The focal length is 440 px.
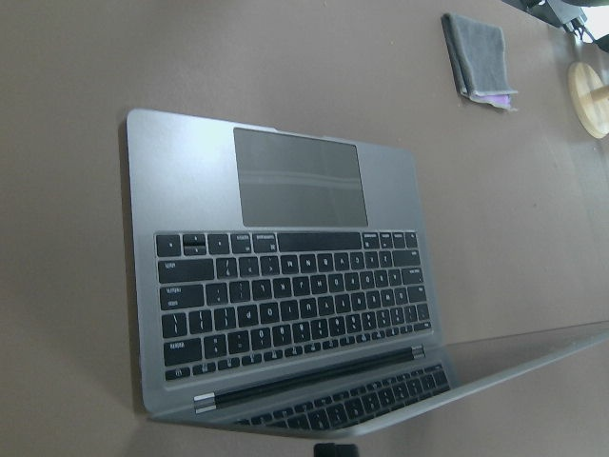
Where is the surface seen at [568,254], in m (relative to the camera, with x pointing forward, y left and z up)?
(0.674, -0.402, -0.036)

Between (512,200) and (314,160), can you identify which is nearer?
(314,160)

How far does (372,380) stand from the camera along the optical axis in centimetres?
34.6

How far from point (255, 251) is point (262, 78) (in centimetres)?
16.5

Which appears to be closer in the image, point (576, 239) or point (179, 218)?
point (179, 218)

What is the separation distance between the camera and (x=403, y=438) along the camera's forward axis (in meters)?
0.42

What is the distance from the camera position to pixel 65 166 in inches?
11.71

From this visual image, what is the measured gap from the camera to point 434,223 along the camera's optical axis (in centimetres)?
50.7

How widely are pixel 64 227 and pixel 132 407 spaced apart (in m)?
0.13

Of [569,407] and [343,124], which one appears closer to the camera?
[343,124]

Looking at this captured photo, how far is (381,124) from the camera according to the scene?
0.49 meters

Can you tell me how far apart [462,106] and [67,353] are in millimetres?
536

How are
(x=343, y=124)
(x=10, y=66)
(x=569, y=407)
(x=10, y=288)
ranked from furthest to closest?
(x=569, y=407)
(x=343, y=124)
(x=10, y=66)
(x=10, y=288)

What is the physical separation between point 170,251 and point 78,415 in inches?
4.62

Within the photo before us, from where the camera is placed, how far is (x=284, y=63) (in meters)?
0.43

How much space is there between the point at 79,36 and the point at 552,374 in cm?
64.8

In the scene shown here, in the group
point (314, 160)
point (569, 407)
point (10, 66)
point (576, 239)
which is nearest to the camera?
point (10, 66)

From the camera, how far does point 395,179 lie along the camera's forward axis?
0.47 metres

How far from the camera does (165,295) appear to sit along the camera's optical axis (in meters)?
0.31

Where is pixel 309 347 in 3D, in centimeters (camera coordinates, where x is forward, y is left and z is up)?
(36.6, -0.4, -9.7)

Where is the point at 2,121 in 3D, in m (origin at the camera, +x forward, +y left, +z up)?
(0.281, 0.193, 0.070)

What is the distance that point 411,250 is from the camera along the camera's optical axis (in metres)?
0.46

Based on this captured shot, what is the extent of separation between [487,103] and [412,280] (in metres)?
0.32
